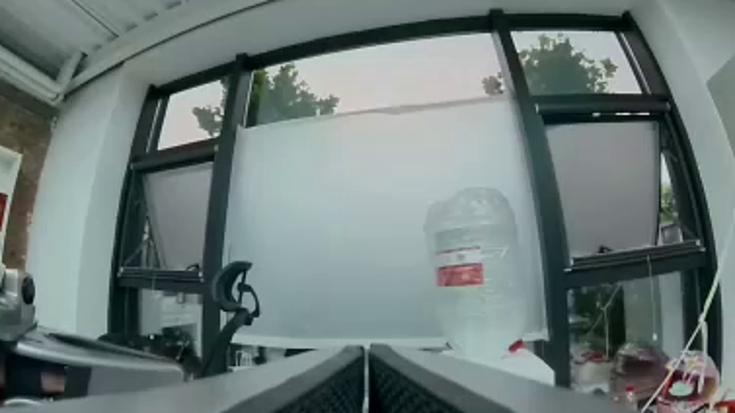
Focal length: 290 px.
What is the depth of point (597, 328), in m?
1.05
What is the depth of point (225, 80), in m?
1.76
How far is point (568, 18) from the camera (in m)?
1.35
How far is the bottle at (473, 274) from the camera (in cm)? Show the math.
Physical span ≈ 23.1 cm
Opposite edges: (434, 280), (523, 267)
Span in the image = √((523 − 434)² + (280 − 267)²) = 90 px
Distance = focal length × physical span ÷ span in the image = 290 × 23.1 ÷ 90 = 74.4 cm
